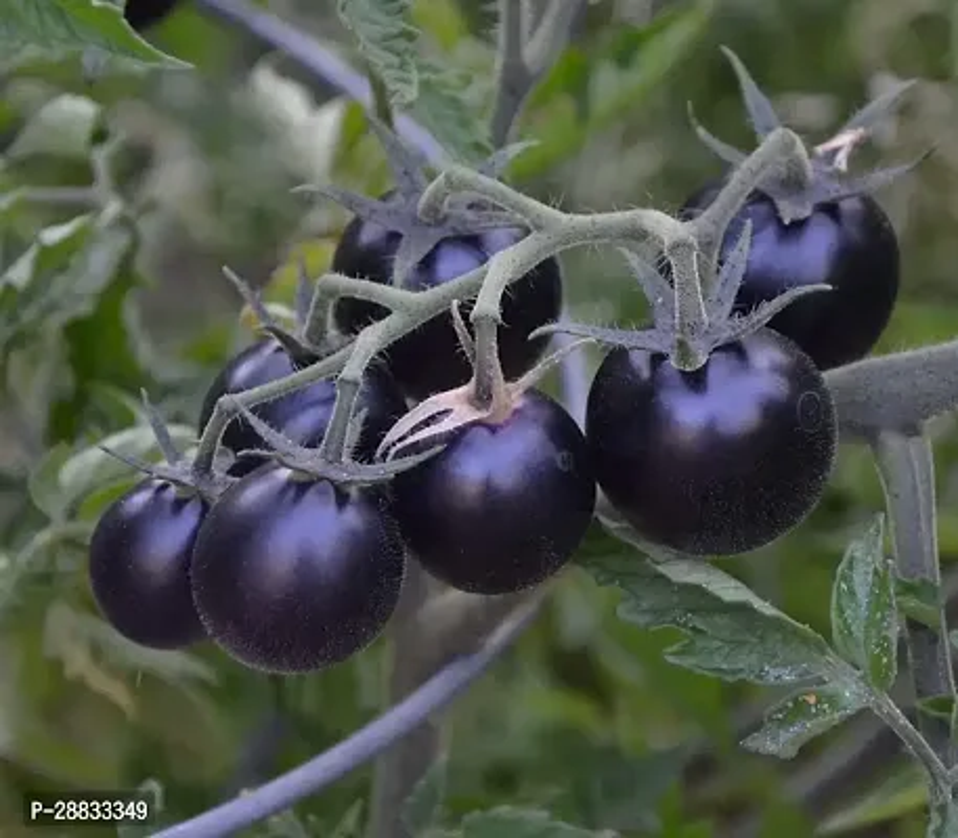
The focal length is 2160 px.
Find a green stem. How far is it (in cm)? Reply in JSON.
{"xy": [502, 269], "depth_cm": 29.4}
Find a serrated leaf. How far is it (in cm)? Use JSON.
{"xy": [713, 621], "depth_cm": 31.9}
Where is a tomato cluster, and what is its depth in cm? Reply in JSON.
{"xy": [506, 457], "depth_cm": 29.9}
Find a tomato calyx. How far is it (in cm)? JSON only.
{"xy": [680, 332], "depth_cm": 29.5}
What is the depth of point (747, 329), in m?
0.298
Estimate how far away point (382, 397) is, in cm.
32.1
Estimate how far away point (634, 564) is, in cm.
32.9
